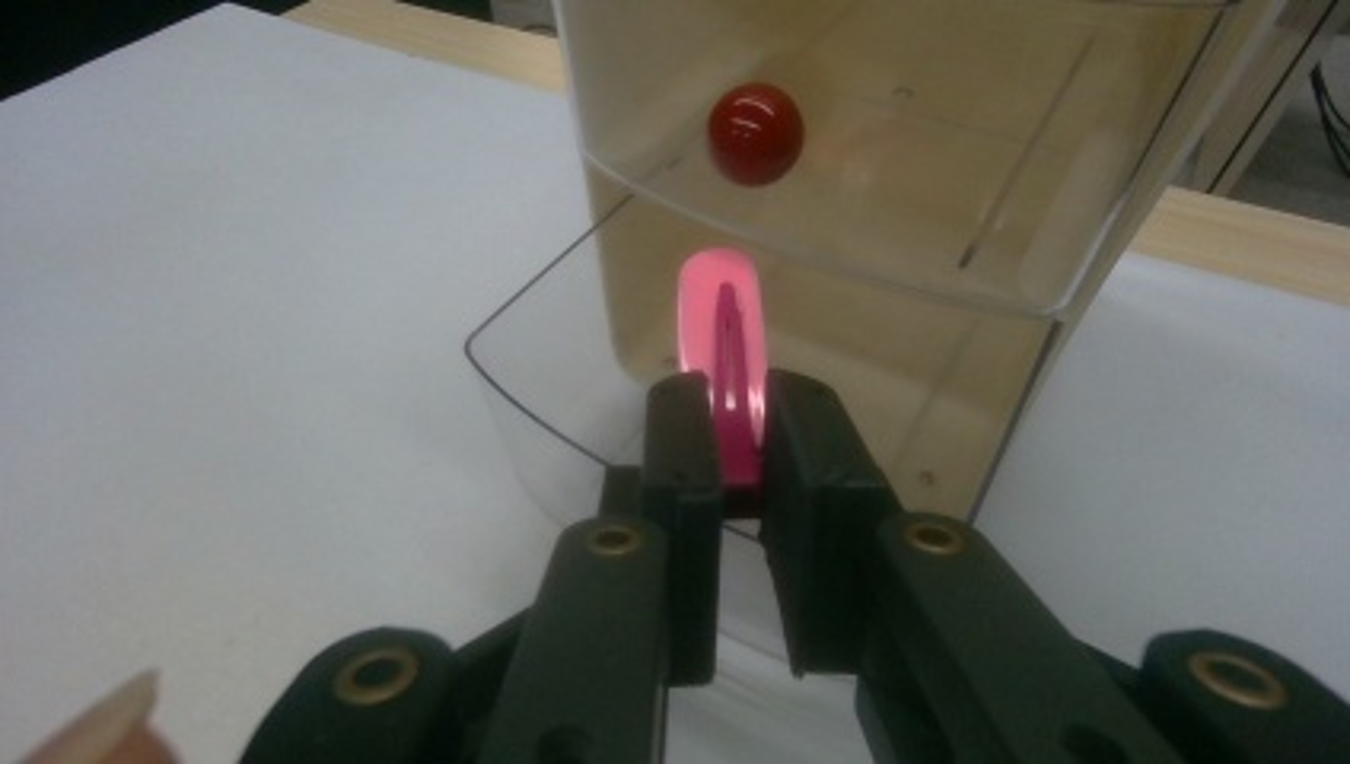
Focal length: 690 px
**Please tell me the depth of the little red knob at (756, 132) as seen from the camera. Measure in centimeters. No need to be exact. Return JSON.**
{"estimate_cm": 12}

